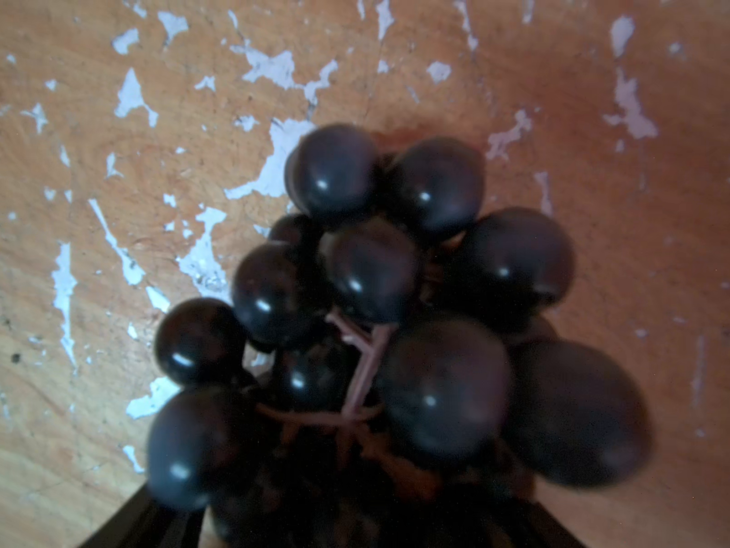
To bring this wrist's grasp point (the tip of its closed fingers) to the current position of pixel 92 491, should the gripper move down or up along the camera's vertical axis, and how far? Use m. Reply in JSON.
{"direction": "down", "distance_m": 0.023}

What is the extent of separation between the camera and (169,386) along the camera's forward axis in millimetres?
97

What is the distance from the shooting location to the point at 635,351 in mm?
106

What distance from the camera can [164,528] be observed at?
0.065 metres

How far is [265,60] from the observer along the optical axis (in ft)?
0.296

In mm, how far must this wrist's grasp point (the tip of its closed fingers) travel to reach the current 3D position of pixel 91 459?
86

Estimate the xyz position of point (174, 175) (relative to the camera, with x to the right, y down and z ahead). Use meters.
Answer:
(-0.062, -0.029, 0.092)

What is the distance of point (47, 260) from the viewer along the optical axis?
0.091 metres

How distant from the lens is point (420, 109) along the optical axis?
9.5 cm

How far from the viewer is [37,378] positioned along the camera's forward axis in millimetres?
95

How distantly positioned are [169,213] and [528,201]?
11.3 cm

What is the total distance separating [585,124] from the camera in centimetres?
9.8

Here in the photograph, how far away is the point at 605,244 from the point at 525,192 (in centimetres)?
2.8

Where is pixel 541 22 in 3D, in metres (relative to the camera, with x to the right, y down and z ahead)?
(0.051, -0.069, 0.095)

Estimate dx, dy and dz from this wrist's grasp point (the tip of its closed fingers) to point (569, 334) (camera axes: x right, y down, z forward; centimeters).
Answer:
(7.3, -3.1, 0.8)

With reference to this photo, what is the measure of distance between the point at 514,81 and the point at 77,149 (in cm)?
13.9

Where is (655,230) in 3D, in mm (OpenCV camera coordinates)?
(86, -12, 102)

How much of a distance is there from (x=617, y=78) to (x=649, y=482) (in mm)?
117

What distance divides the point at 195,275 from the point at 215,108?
50 mm

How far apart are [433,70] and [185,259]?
0.311 ft

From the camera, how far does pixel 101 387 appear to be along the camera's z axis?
0.096 m

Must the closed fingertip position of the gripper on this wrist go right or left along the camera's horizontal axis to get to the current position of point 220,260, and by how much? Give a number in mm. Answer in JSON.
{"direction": "left", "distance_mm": 37}
